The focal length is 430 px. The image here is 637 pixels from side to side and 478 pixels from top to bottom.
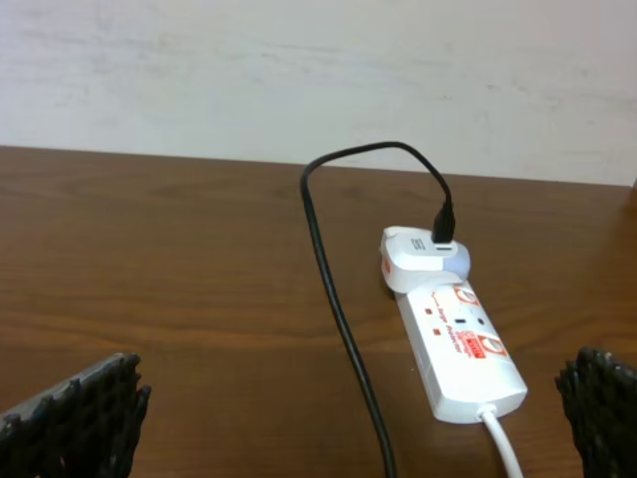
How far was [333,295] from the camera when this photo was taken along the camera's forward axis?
38.2cm

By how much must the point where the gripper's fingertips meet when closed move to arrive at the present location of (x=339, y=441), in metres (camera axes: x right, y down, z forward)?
(0.008, 0.090, 0.169)

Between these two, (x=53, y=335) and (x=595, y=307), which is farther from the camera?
(x=595, y=307)

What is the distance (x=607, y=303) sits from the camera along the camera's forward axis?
39.9 cm

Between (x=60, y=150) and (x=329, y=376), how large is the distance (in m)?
0.516

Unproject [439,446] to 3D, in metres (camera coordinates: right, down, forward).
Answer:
(0.076, 0.130, 0.264)

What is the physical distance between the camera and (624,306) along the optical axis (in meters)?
0.397

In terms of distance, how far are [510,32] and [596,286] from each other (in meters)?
0.339

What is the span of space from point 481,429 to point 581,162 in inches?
21.14

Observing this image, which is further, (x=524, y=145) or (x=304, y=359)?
(x=524, y=145)

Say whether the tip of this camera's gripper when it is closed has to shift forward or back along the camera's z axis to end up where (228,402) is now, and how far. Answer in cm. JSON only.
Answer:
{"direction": "forward", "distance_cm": 19.0}

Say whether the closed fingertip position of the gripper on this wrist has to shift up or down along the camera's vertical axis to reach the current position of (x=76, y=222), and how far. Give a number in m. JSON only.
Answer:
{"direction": "up", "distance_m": 0.052}

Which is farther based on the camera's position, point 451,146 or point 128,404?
point 451,146

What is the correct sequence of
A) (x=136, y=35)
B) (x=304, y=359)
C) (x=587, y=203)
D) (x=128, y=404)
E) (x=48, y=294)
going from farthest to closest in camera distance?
(x=587, y=203) > (x=136, y=35) > (x=48, y=294) > (x=304, y=359) > (x=128, y=404)

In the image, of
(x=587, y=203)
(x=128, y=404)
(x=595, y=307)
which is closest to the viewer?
(x=128, y=404)

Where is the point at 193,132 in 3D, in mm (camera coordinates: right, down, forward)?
(-168, -145, 591)

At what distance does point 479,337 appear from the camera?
311 millimetres

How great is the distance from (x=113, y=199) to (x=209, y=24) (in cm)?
23.8

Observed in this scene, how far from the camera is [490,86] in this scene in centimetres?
57.7

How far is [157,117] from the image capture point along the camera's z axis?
57.8 cm

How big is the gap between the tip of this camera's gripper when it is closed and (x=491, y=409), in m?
0.220

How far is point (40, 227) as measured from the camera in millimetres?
450

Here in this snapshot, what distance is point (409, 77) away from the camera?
566 mm

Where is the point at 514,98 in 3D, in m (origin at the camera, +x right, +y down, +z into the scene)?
(0.275, -0.197, 0.586)

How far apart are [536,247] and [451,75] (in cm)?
25.6

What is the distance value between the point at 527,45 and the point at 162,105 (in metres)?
0.486

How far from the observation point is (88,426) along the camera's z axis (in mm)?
81
